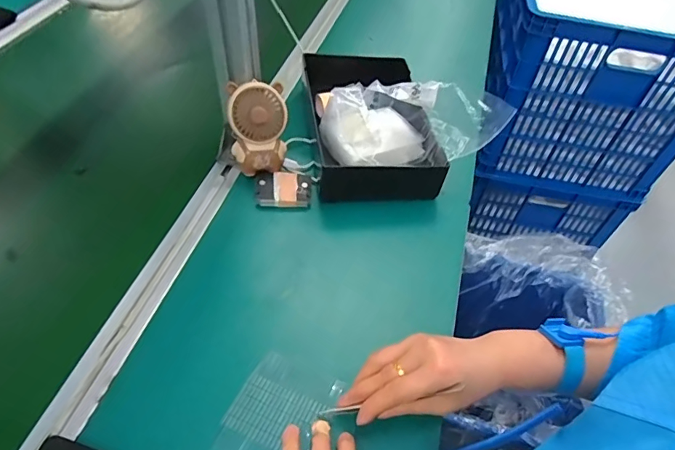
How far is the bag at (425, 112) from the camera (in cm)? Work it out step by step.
Opposite edges: (318, 114), (515, 114)
Real size ≈ 25.6 cm
Apparent size = 515 − 318 = 197 px
Focal length ≈ 440 px
Distance from the camera = focal length × real size / apparent size = 440 × 25.6 / 197 = 57.2 cm
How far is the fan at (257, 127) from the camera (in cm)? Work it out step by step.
Opposite edges: (253, 79), (265, 172)
Real size ≈ 11.4 cm
Apparent size = √((265 − 253)² + (172 − 79)²) = 94 px
Distance from the camera = focal length × real size / apparent size = 440 × 11.4 / 94 = 53.4 cm
